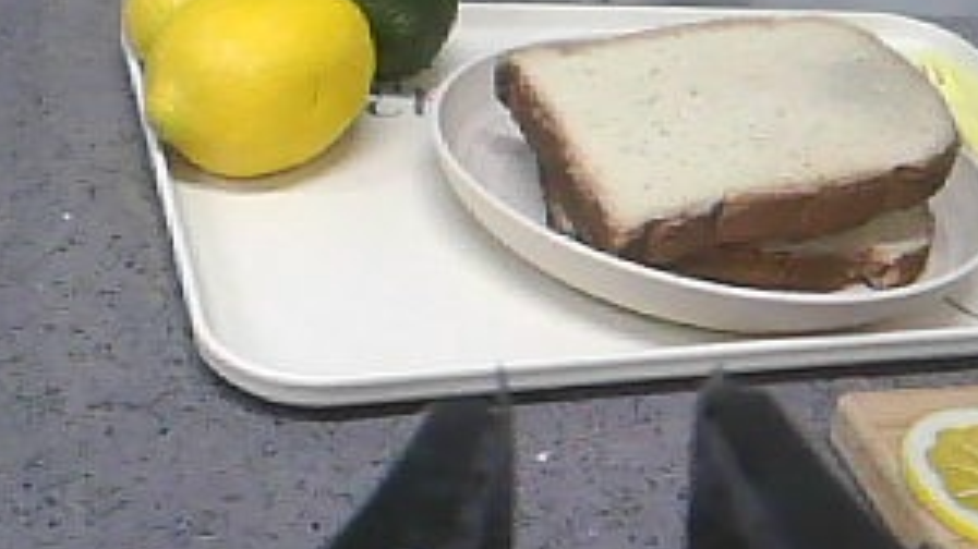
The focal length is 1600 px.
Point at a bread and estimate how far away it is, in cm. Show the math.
Location: (691, 138)
Opposite edges: (542, 163), (944, 104)
Apparent size = sqrt((944 - 542)**2 + (163 - 104)**2) = 406 px
Actual size ~ 13.9 cm
Distance = focal length * actual size / apparent size = 1600 * 13.9 / 406 = 54.8 cm
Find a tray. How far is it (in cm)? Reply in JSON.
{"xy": [341, 279], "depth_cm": 48.9}
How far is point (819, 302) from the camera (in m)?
0.47
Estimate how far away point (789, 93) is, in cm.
54.0
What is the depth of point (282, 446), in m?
0.41
